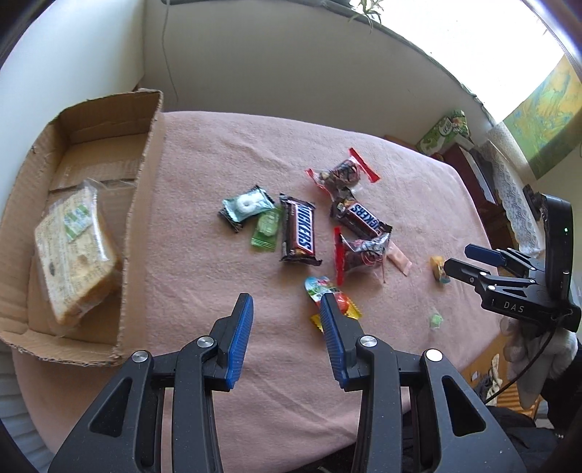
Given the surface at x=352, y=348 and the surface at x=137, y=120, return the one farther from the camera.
surface at x=137, y=120
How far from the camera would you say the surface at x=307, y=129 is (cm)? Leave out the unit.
29.5
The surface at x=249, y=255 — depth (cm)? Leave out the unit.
20.0
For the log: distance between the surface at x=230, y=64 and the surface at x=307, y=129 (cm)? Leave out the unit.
43.3
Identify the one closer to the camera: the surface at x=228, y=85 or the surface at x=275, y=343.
surface at x=275, y=343
